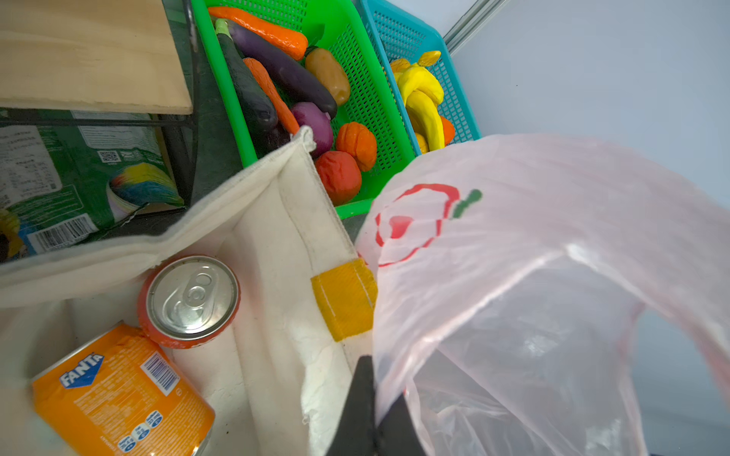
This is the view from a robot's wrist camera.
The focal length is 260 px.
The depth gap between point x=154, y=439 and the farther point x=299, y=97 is 20.9 cm.
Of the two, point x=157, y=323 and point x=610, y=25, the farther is point x=610, y=25.
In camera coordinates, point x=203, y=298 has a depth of 18.6 cm.
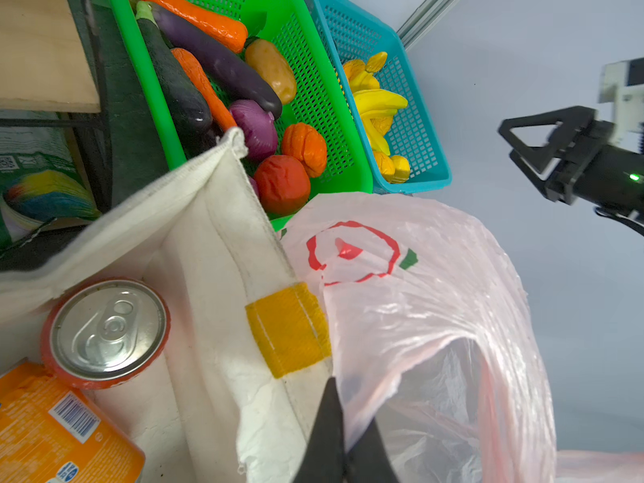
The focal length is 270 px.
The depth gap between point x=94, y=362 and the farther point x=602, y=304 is 32.6 cm.
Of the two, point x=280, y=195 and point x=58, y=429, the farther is point x=280, y=195.
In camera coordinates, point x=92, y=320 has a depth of 17.0 cm.
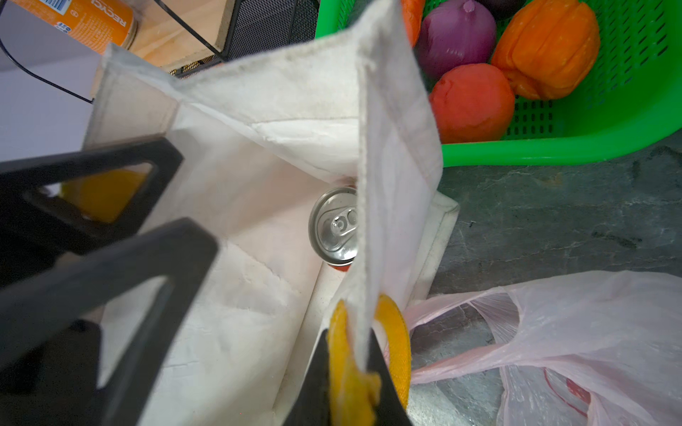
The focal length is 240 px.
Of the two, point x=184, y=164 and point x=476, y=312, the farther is point x=476, y=312.
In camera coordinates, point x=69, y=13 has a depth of 25.1 cm.
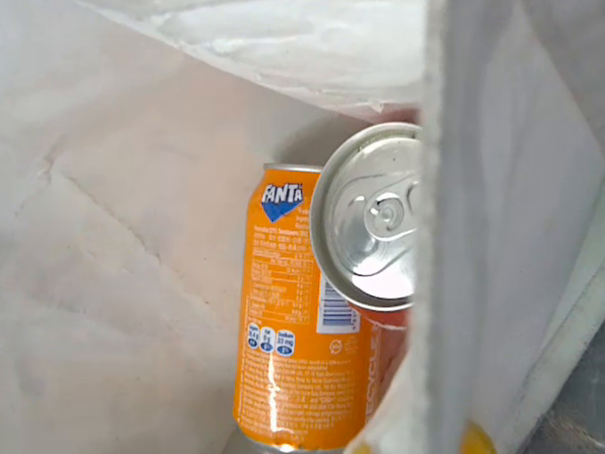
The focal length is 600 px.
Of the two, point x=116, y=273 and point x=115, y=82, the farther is point x=116, y=273.
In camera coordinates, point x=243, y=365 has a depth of 26.7 cm.
